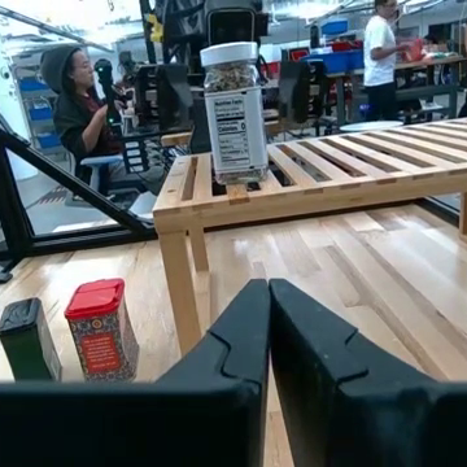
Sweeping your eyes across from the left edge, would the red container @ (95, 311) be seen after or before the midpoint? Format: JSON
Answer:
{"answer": "before"}
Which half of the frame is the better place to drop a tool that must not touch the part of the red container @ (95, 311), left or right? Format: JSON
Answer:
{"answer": "right"}
